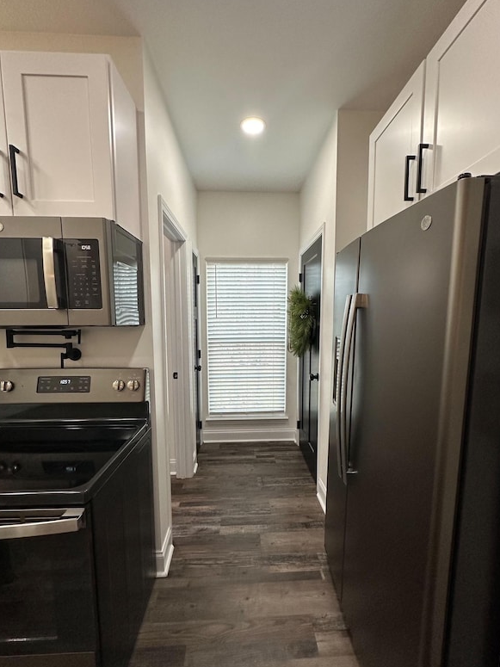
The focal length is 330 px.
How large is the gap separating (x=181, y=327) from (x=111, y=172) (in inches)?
62.8

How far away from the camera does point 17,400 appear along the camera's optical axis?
1.64 m

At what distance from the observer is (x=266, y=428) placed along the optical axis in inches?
149

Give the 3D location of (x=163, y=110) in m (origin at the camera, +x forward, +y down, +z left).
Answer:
(2.07, -1.38, 0.53)

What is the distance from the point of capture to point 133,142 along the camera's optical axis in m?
1.63

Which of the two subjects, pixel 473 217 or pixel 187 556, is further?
pixel 187 556

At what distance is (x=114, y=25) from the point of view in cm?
157

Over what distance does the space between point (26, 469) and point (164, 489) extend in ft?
2.98

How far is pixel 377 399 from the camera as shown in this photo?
1.17m

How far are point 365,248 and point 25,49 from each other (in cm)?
187

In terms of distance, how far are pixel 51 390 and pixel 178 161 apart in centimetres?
189

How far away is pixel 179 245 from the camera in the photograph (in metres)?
2.78

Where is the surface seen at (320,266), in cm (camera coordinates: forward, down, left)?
(267, -54, -58)

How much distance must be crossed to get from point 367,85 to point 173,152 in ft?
4.29

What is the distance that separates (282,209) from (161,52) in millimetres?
2053

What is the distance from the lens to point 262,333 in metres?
3.71

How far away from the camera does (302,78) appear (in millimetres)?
1891

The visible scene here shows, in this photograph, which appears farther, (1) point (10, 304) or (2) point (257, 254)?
(2) point (257, 254)

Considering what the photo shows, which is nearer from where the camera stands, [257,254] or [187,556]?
[187,556]

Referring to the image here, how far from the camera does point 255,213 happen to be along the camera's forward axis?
3583mm

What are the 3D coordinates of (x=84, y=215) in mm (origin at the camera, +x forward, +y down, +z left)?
(1413, -499, 703)

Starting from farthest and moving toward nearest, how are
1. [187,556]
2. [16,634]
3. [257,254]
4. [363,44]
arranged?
[257,254] > [187,556] > [363,44] > [16,634]

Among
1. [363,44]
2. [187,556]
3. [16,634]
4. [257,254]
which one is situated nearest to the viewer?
[16,634]
